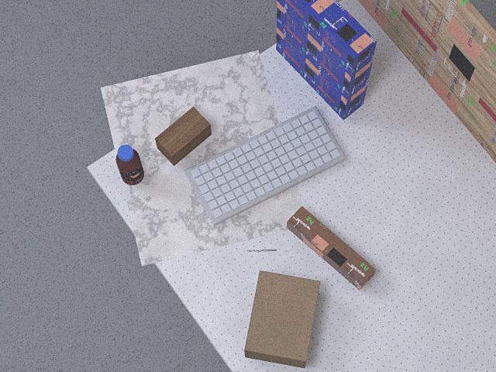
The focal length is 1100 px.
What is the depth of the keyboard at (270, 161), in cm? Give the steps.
Real size ≈ 30.1 cm
Edge pixels: (198, 198), (331, 132)
Size in the image = √((331 - 198)² + (198 - 132)²) = 148 px
Depth = focal length × real size / size in the image = 1100 × 30.1 / 148 = 223.7 cm
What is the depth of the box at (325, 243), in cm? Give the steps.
Real size ≈ 19.2 cm
Edge pixels: (293, 215), (368, 280)
Size in the image = √((368 - 293)² + (280 - 215)²) = 99 px
Depth = focal length × real size / size in the image = 1100 × 19.2 / 99 = 213.3 cm
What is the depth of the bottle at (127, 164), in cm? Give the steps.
Real size ≈ 4.6 cm
Edge pixels: (118, 168), (140, 160)
Size in the image = √((140 - 118)² + (168 - 160)²) = 23 px
Depth = focal length × real size / size in the image = 1100 × 4.6 / 23 = 220.0 cm
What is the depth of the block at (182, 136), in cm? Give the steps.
Real size ≈ 11.0 cm
Edge pixels: (162, 154), (204, 118)
Size in the image = √((204 - 162)² + (154 - 118)²) = 55 px
Depth = focal length × real size / size in the image = 1100 × 11.0 / 55 = 220.0 cm
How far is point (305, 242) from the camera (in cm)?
216.3
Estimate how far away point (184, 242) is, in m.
2.18
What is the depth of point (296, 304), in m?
2.06
